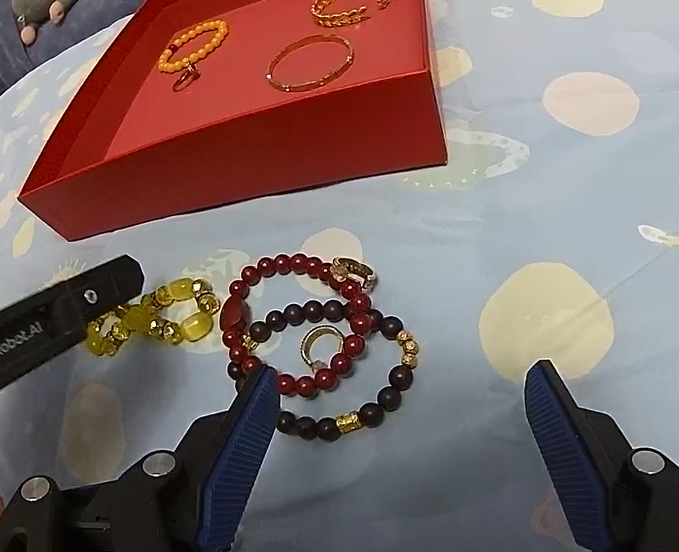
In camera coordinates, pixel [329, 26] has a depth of 28 centimeters.
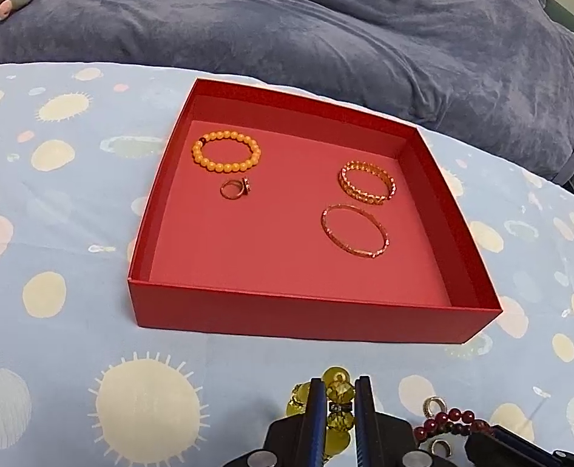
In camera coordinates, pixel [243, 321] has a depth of 21 centimeters.
